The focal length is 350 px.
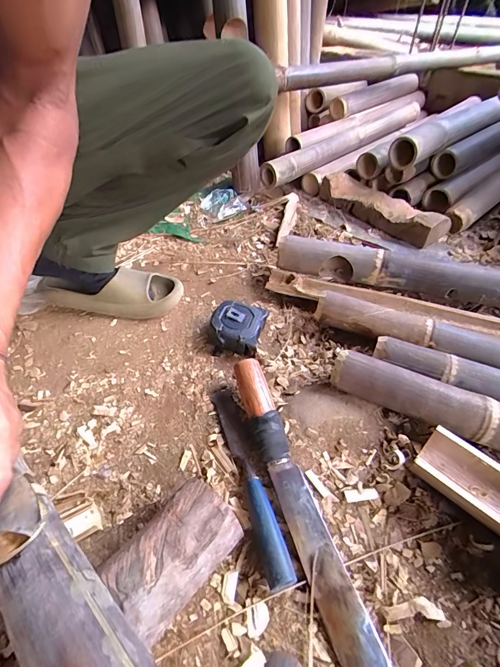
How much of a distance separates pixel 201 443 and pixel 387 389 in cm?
23.6

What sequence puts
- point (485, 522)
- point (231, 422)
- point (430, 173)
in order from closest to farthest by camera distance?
point (485, 522), point (231, 422), point (430, 173)

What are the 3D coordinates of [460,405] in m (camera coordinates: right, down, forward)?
(0.244, 0.084, 0.412)

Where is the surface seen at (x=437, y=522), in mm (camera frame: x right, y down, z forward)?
(198, 199, 375)

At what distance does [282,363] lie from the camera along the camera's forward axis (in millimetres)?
522

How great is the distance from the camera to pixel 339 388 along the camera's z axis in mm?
462

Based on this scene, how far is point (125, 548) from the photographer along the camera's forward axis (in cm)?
30.5

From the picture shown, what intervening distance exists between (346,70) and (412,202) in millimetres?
404

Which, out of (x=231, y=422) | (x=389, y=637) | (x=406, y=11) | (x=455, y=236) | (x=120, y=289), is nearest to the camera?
(x=389, y=637)

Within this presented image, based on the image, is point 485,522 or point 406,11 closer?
point 485,522

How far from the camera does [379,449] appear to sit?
430mm

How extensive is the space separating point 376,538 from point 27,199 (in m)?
0.448

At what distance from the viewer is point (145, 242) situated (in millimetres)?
758

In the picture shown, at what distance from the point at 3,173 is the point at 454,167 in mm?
876

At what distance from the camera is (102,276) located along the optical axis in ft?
1.904

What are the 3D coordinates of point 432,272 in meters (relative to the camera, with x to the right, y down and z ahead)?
(0.297, -0.099, 0.578)

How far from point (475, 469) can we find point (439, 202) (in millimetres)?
652

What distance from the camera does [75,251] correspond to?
52.5cm

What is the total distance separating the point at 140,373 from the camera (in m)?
0.504

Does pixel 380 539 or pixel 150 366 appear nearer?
pixel 380 539

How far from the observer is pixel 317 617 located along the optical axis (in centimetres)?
31.6

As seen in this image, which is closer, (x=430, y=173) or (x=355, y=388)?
(x=355, y=388)

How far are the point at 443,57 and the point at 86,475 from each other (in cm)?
163.1
